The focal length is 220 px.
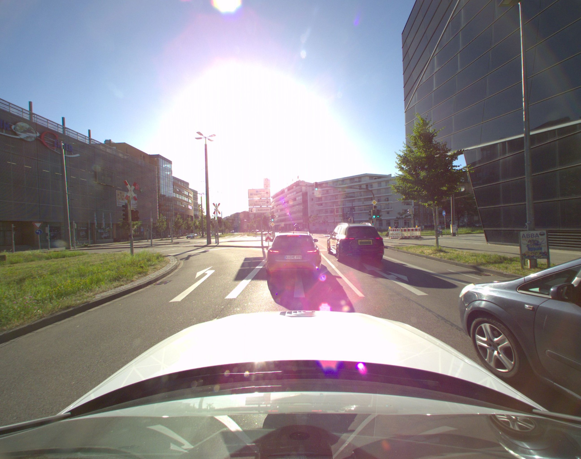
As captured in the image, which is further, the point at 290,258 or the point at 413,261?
the point at 413,261

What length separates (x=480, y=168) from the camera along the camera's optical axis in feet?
46.0

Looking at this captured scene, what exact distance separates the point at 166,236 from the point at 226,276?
74.5m

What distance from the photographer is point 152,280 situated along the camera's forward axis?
23.2ft

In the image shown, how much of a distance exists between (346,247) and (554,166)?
1035cm

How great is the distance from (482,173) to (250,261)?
1538 cm

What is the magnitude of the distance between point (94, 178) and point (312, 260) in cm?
6368

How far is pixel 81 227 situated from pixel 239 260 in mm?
55436

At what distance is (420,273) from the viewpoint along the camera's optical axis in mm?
7173

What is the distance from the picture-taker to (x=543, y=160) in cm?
1039

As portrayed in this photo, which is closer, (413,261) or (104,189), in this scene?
(413,261)

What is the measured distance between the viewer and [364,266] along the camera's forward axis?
28.1ft

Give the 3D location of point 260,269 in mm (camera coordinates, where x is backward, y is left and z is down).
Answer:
(-8082, 1266, 1534)

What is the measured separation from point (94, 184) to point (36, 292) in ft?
198

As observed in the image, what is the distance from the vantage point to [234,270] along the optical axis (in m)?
8.29

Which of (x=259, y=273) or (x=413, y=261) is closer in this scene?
(x=259, y=273)

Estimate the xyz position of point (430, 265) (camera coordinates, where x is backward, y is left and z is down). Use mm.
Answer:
(-8696, -5426, 1464)

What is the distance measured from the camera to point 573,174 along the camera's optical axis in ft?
30.5

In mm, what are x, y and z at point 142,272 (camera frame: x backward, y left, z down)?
(-8217, 5751, 1664)

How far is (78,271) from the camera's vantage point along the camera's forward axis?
342 inches

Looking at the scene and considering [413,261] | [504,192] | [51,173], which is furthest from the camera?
[51,173]

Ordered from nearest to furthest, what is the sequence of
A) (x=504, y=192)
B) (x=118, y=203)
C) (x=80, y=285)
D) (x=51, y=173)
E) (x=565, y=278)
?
1. (x=565, y=278)
2. (x=80, y=285)
3. (x=504, y=192)
4. (x=51, y=173)
5. (x=118, y=203)

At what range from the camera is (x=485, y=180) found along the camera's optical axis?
44.8ft
